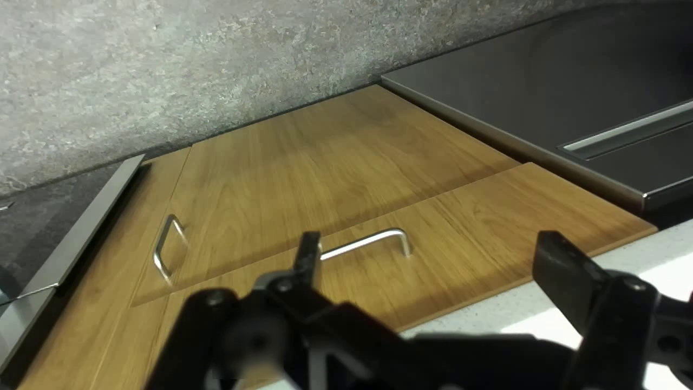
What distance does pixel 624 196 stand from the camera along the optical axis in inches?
13.11

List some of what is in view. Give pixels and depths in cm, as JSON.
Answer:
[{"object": "handle", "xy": [363, 243], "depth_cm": 33.8}]

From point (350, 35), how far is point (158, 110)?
0.51 m

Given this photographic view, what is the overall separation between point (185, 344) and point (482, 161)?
0.43 m

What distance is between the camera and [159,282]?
0.43 m

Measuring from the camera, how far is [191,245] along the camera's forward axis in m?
0.48

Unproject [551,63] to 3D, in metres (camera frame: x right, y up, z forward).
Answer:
(0.340, 0.221, 0.664)

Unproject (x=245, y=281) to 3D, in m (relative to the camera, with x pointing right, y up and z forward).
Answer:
(-0.097, -0.081, 0.377)

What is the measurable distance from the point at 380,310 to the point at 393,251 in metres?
0.07

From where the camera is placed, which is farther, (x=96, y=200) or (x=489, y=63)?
(x=489, y=63)

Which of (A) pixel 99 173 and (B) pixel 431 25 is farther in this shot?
(B) pixel 431 25

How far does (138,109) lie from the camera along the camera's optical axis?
0.96m

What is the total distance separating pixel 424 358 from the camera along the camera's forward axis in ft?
0.26

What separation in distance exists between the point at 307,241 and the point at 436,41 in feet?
3.37

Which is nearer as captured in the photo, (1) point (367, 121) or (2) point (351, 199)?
(2) point (351, 199)

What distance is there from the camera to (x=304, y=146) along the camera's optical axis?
0.69 m

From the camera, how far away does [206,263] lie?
43.5 cm

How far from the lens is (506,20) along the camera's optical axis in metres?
1.06
